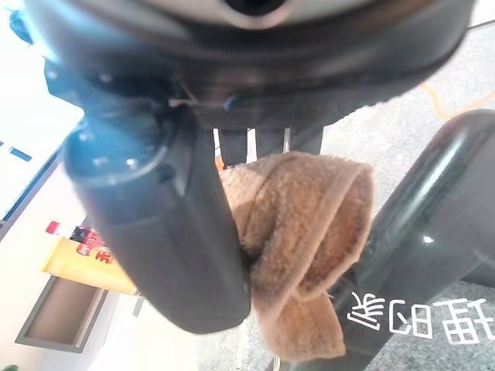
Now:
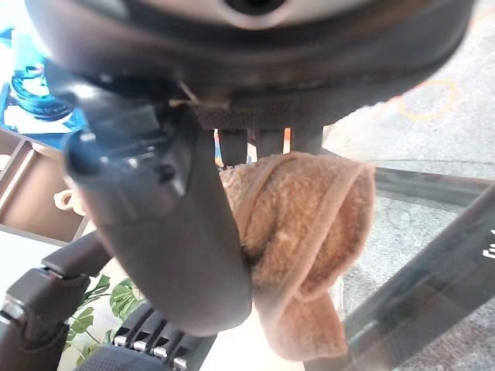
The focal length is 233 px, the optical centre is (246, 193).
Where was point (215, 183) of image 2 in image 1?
on the gripper
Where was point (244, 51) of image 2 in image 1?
on the gripper
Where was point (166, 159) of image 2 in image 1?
moved
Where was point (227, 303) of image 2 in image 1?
moved
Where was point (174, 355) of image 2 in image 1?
out of view
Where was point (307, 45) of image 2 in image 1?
on the gripper
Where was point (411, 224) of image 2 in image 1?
hidden
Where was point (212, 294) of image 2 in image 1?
moved
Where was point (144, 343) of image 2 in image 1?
out of view
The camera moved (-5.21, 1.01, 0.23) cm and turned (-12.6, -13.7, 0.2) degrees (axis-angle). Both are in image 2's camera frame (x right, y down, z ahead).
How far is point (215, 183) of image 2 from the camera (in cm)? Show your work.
In image 1: it moves with the camera, so can't triangulate
Depth by eye ~ 6.7 cm
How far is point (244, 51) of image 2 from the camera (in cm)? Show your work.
In image 1: it moves with the camera, so can't triangulate
Depth by eye ~ 4.6 cm
